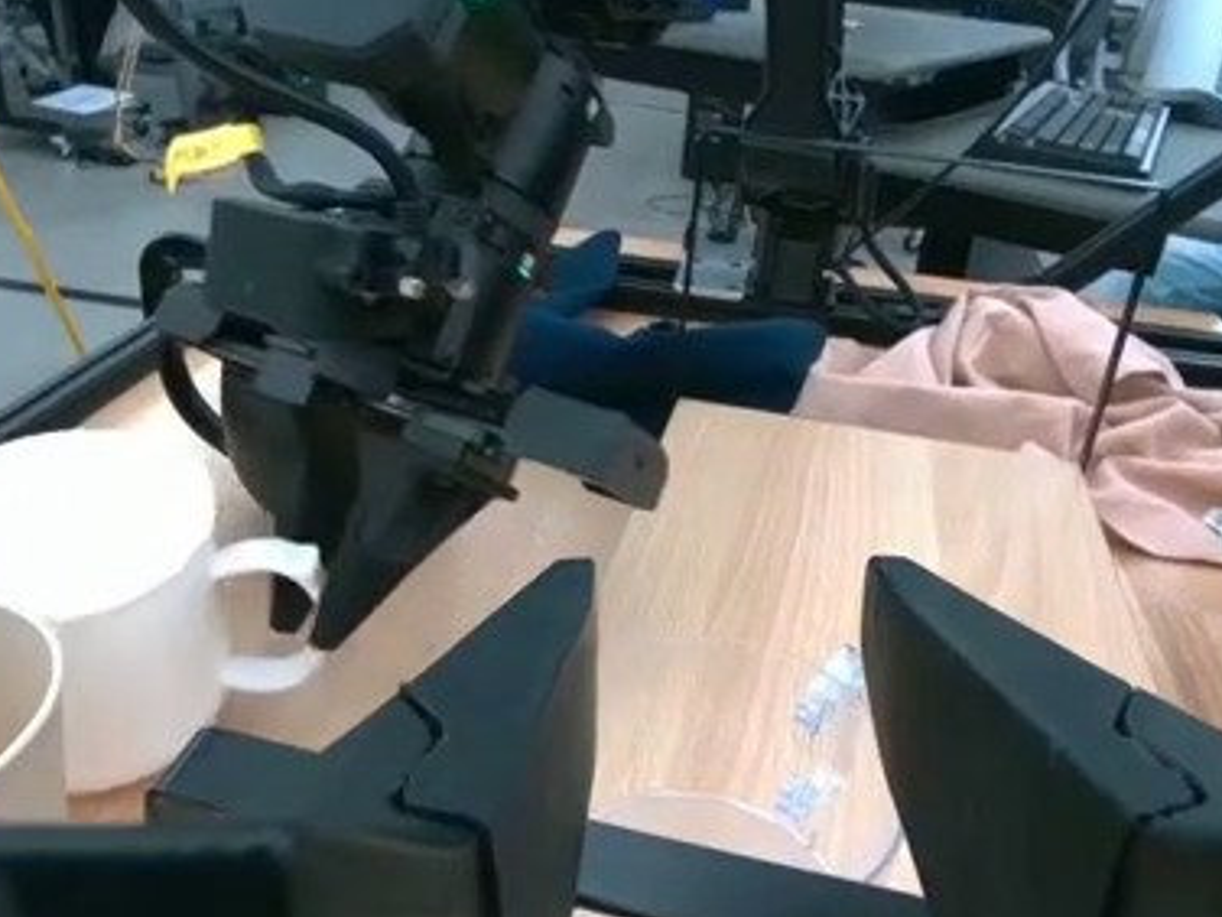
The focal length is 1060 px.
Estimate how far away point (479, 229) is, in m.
0.320
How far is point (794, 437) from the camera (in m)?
0.513
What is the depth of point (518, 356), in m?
0.592
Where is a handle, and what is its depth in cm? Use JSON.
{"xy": [264, 554], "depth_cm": 33.2}
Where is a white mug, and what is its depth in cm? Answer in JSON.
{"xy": [56, 528], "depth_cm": 31.9}
